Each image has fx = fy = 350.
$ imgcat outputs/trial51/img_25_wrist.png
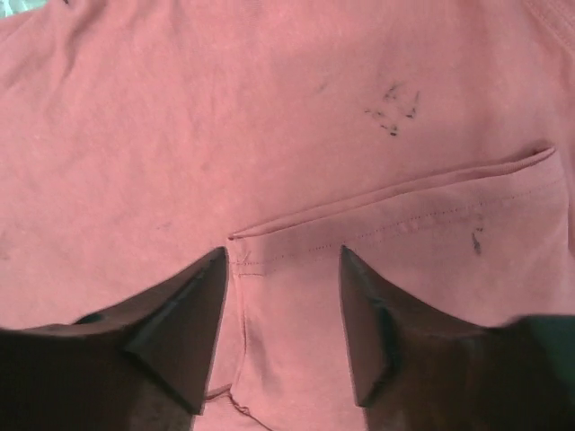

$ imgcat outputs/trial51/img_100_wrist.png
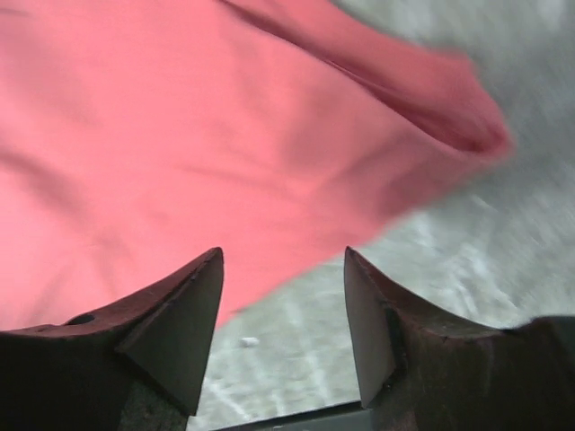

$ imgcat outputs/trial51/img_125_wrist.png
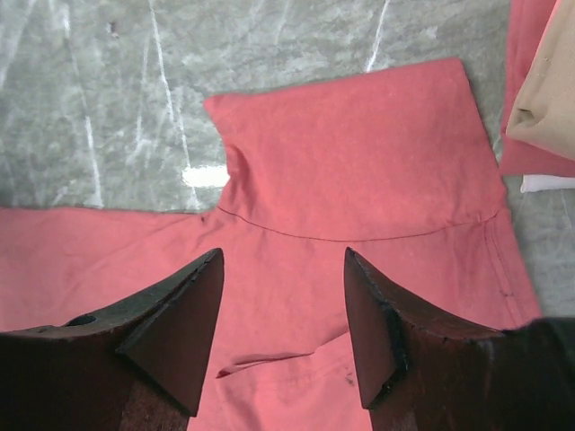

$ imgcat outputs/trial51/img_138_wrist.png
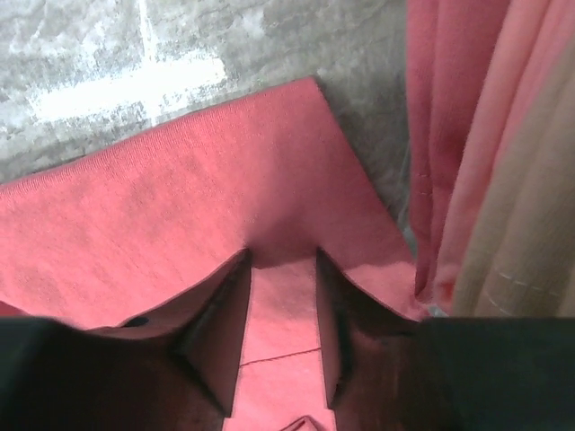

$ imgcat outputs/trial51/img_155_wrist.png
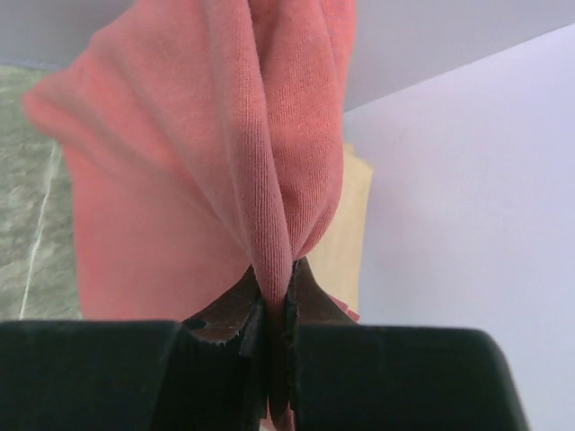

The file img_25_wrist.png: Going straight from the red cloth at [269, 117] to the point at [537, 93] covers 6 in.
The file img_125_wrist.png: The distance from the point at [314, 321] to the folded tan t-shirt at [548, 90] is 9 in.
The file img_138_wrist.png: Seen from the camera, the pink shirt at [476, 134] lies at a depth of 3 in.
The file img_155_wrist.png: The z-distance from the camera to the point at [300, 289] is 4 in.
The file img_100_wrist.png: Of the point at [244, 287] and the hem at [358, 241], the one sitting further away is the point at [244, 287].
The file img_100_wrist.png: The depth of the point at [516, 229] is 6 in.
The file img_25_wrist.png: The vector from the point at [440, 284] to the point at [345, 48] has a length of 6 in.
